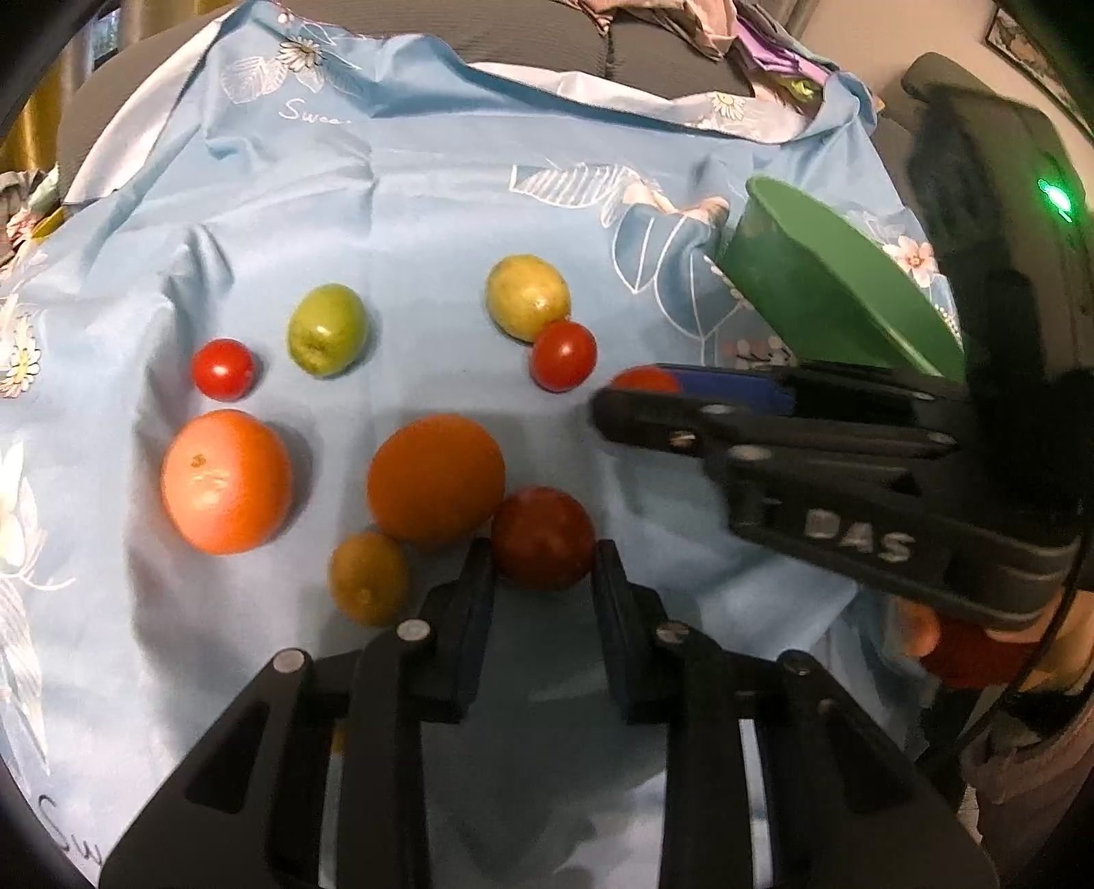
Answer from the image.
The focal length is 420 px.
the dark red tomato est. width: 3 centimeters
greater camera distance (the soft blue cloth, the big orange): the soft blue cloth
the big orange at (436, 477) to the dark red tomato at (544, 537) dist: 3 centimeters
